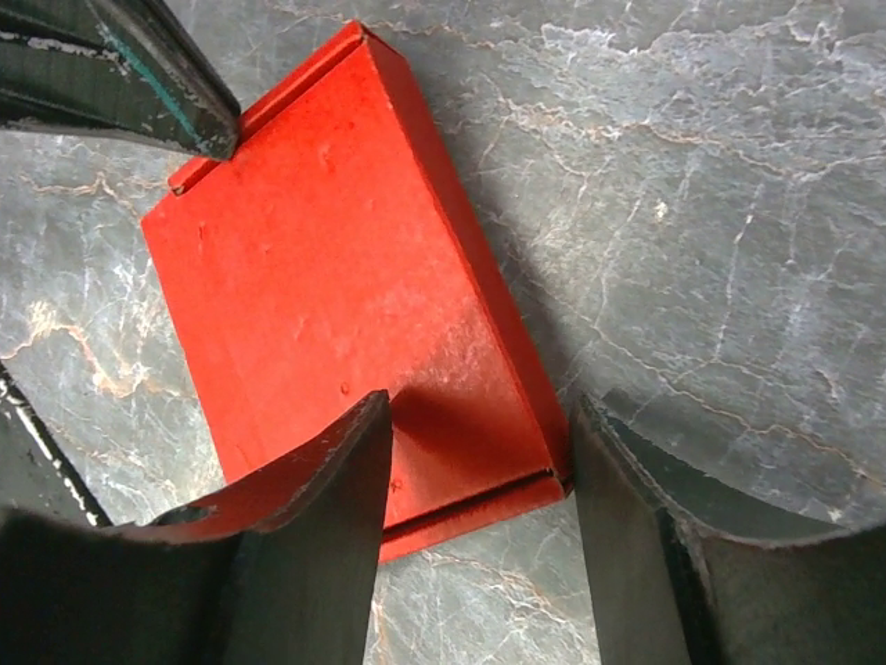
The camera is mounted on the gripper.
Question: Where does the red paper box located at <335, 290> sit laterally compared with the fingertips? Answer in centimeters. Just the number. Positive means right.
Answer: -3.8

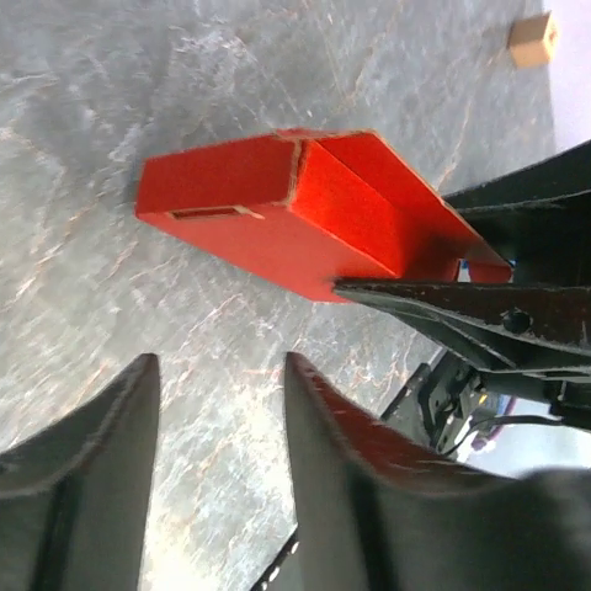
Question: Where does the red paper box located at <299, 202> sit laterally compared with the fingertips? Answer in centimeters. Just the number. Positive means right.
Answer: 2.4

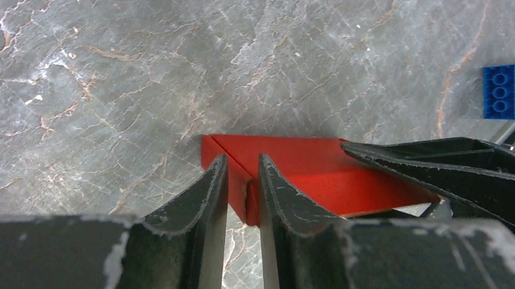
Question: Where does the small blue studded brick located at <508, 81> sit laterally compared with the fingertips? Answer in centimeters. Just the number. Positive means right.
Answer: 30.8

